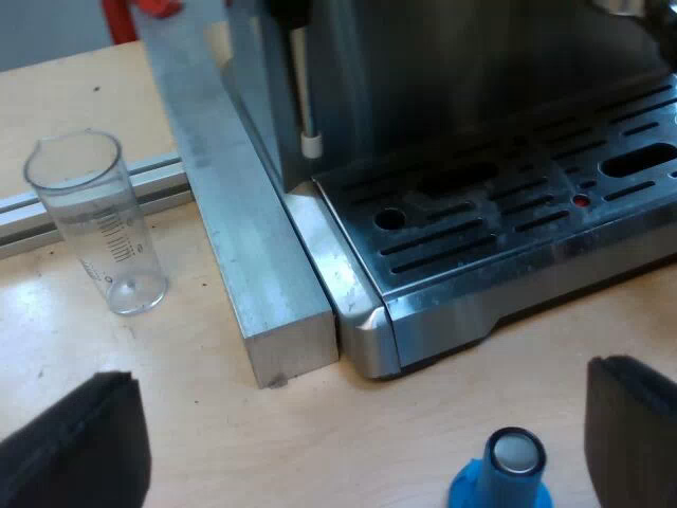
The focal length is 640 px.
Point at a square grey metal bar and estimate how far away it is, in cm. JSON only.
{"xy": [254, 265], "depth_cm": 38.2}
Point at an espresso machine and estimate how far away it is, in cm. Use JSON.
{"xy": [508, 212], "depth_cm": 39.0}
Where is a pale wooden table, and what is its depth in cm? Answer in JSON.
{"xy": [212, 445], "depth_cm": 36.2}
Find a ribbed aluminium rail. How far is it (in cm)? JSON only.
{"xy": [159, 184], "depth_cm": 48.0}
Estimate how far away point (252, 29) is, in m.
0.366
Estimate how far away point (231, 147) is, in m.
0.461
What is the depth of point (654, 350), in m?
0.384
